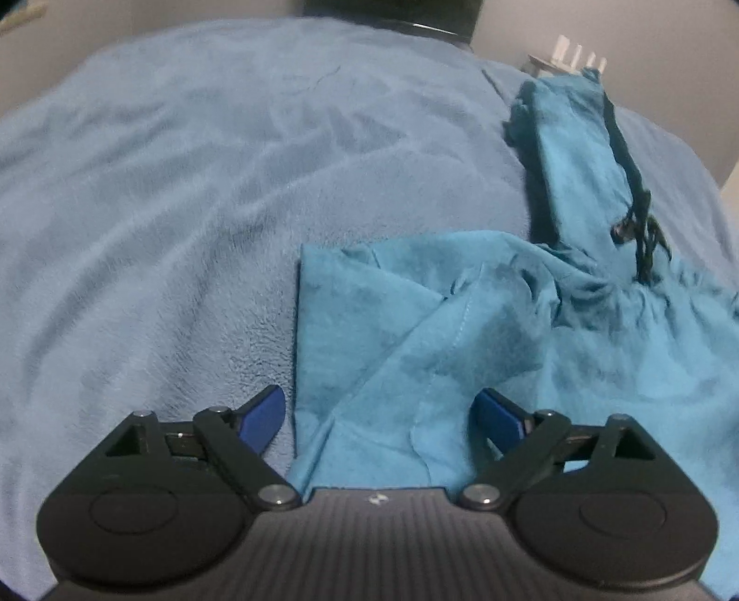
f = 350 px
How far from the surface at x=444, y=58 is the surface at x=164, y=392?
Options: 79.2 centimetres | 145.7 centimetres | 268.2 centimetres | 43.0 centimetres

79.2 centimetres

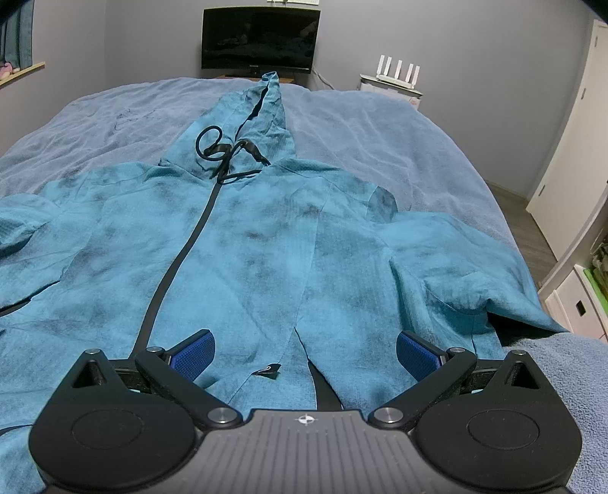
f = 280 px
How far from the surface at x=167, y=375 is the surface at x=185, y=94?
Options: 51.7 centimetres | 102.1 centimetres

102.1 centimetres

